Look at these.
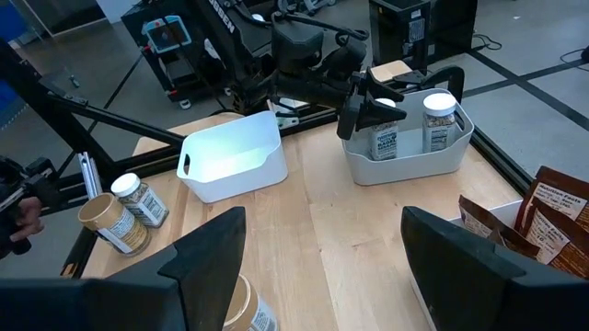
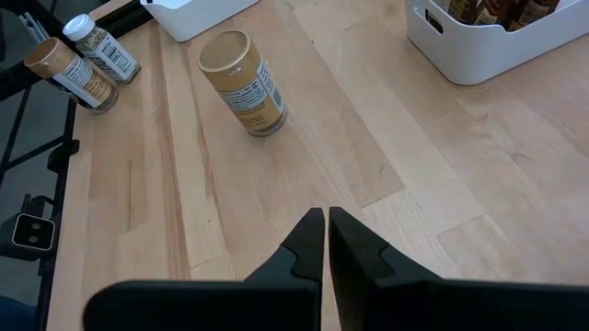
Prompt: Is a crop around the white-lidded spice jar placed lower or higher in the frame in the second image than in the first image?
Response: higher

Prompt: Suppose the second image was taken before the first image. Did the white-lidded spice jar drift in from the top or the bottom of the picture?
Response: the top

